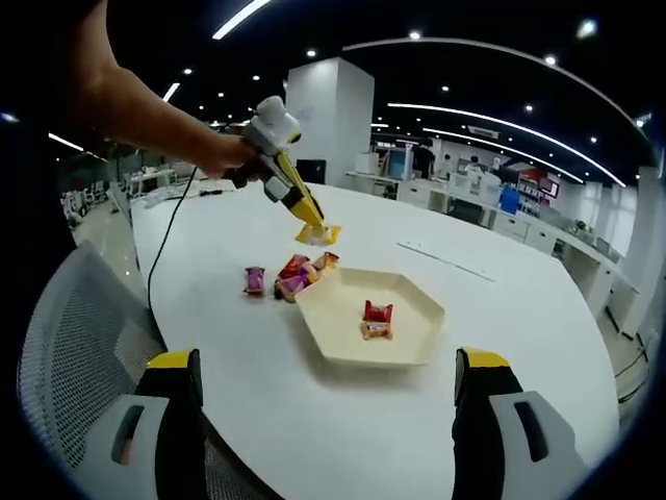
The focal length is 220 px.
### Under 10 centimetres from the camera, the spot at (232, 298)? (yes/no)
No.

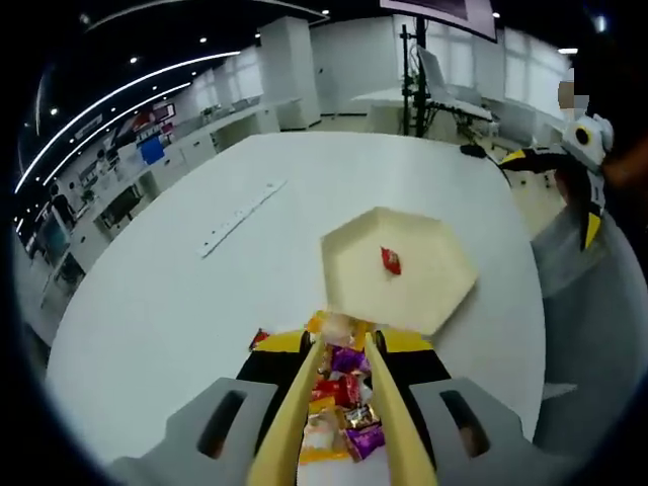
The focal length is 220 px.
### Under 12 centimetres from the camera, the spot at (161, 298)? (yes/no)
No.

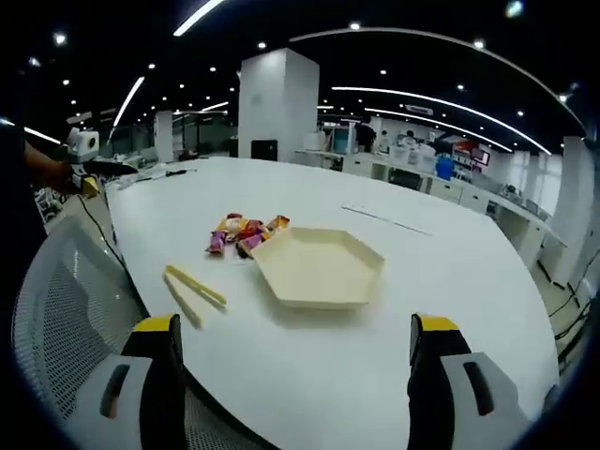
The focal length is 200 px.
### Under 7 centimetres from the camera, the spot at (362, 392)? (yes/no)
No.

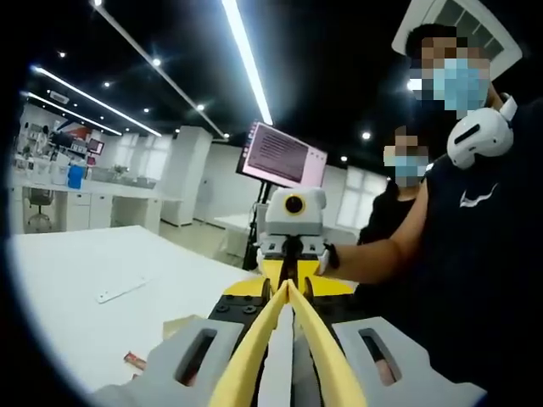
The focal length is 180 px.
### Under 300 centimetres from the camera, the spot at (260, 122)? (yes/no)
Yes.

